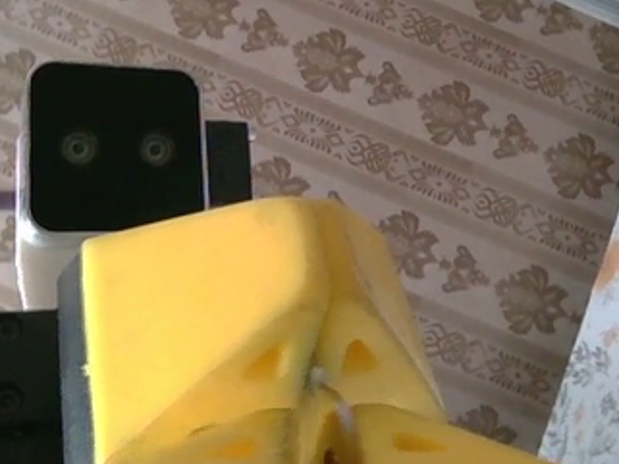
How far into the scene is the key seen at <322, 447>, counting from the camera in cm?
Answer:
Roughly 10.0 centimetres from the viewpoint.
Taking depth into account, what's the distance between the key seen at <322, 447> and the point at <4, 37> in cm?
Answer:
About 73.2 centimetres, straight-line.
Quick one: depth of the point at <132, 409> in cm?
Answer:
Close to 9.5 centimetres.
